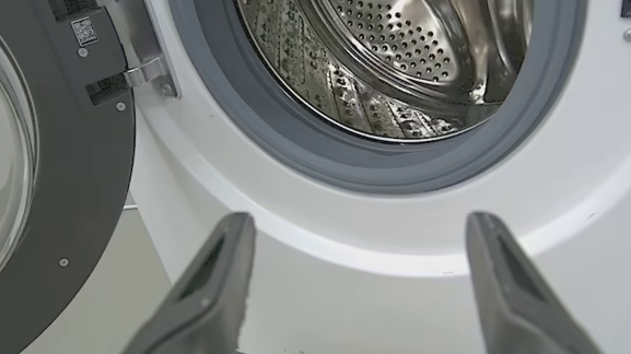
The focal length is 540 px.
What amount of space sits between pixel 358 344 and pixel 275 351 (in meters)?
0.14

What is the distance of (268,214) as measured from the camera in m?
0.58

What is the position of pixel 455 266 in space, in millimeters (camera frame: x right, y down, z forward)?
(127, 82, 487)

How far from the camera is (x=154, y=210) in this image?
64.5cm

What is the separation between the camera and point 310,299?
0.60 meters

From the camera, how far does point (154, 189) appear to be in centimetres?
62.5

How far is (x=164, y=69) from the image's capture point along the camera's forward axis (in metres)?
0.54

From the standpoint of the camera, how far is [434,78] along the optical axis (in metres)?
0.82

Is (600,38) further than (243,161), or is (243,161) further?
(243,161)

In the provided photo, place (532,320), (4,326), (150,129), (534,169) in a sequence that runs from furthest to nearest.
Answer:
(150,129), (4,326), (534,169), (532,320)

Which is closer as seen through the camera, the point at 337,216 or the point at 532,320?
the point at 532,320

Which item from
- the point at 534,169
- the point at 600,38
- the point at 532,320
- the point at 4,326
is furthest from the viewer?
the point at 4,326

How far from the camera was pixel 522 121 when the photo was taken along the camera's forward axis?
1.301ft

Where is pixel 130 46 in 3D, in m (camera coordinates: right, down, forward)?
(-0.168, -0.118, 0.511)

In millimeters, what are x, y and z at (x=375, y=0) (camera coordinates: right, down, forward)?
(87, -257, 800)

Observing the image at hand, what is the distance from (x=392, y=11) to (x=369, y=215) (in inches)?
15.66

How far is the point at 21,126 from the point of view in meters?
0.45

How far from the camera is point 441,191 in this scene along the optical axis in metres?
0.47

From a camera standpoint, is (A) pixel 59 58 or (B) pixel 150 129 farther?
(B) pixel 150 129

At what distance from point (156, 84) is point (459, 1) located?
43.5cm

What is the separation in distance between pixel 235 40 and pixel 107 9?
4.54 inches

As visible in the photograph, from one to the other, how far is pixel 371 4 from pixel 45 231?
21.27 inches

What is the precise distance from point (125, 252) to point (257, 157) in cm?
64.6
